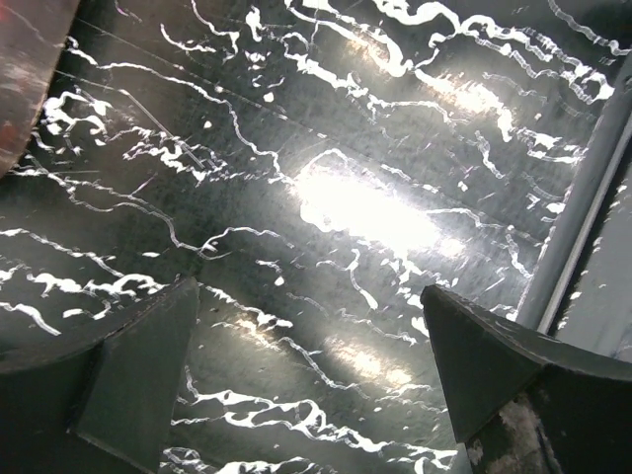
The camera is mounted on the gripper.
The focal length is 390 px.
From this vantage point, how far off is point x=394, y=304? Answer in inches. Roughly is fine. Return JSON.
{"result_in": 12}
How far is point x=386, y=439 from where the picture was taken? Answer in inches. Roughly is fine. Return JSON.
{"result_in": 12}
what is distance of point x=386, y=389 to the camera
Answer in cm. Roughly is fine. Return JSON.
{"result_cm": 31}
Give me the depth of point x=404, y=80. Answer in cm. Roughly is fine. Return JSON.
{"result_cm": 30}
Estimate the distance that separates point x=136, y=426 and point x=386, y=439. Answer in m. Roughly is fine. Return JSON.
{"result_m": 0.27}
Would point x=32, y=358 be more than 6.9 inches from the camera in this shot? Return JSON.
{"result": false}
